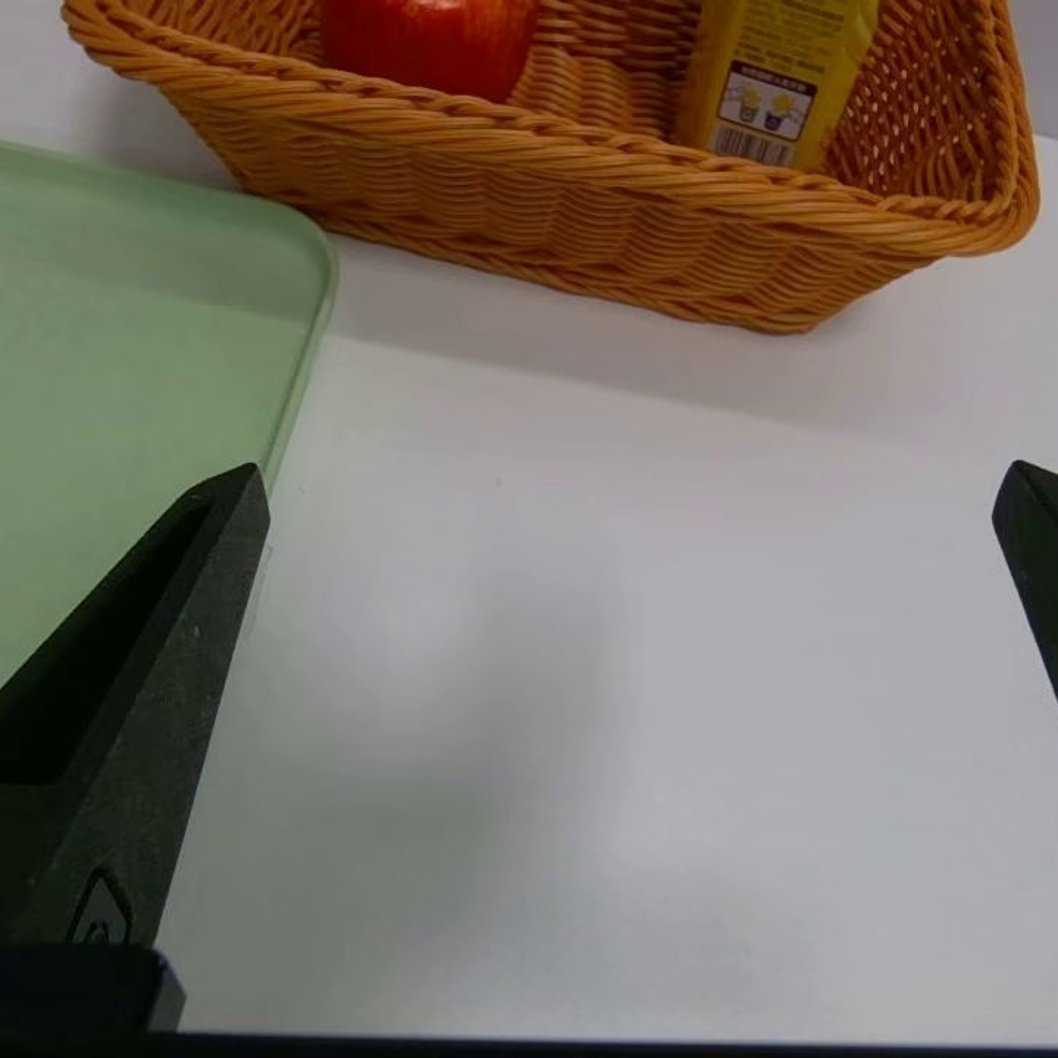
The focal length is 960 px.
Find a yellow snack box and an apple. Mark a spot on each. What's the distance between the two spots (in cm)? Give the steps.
Yellow snack box: at (782, 49), depth ≈ 32.5 cm
Apple: at (450, 46), depth ≈ 31.2 cm
Difference in the image plane ≈ 11.3 cm
Depth difference = 32.5 - 31.2 = 1.3 cm
Total distance = sqrt(difference in the image plane^2 + depth difference^2) = sqrt(11.3^2 + 1.3^2) = 11.4 cm
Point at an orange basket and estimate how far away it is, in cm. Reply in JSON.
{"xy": [534, 188], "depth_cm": 29.8}
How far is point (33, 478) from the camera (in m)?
0.28
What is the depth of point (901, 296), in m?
0.39
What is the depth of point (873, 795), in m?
0.28
